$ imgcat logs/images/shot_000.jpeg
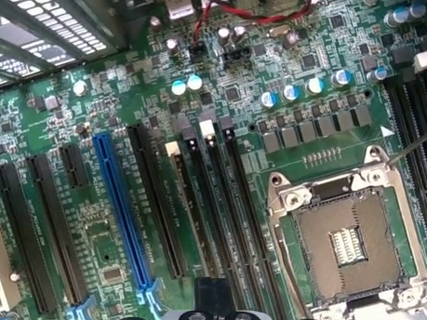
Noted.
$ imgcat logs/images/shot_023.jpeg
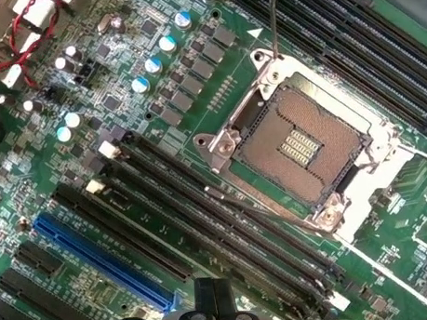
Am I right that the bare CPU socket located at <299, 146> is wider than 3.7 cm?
yes
